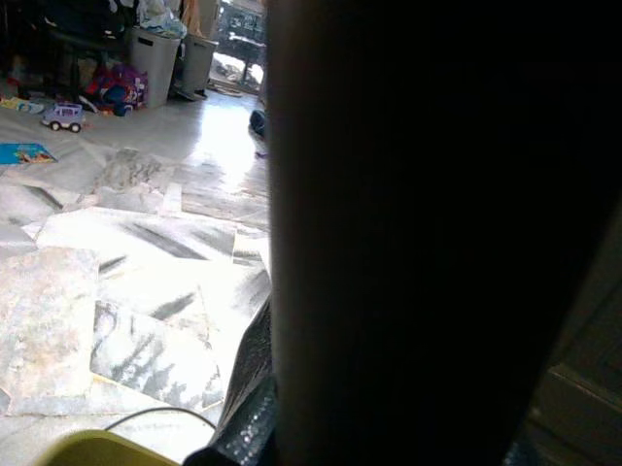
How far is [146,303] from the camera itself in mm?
1180

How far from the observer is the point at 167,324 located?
1131 millimetres

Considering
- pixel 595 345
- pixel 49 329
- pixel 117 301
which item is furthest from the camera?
pixel 117 301

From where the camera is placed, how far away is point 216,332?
1157 millimetres

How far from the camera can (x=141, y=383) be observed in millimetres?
947

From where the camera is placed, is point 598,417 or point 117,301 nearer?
point 598,417

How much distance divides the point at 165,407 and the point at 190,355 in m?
0.163

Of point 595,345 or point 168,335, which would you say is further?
point 168,335

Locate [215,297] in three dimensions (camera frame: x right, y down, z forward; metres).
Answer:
(-0.310, 0.226, 1.288)

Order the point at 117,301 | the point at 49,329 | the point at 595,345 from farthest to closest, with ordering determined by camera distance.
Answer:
the point at 117,301
the point at 49,329
the point at 595,345

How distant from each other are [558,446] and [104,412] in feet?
2.801

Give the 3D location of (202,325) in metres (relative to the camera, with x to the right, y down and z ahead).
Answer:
(-0.318, 0.287, 1.165)

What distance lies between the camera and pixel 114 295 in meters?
1.170

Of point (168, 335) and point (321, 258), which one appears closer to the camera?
point (321, 258)

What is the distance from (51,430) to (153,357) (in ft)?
0.837

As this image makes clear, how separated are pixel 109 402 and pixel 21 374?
8.03 inches

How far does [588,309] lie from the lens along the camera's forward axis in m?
0.409

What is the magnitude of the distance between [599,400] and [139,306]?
1097 millimetres

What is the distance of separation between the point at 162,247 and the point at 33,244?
389 mm

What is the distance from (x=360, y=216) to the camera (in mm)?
61

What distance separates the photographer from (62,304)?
1.087 meters

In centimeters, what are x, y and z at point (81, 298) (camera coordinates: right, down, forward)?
(-65.2, 20.1, 112.7)

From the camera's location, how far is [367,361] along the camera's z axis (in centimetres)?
6.6
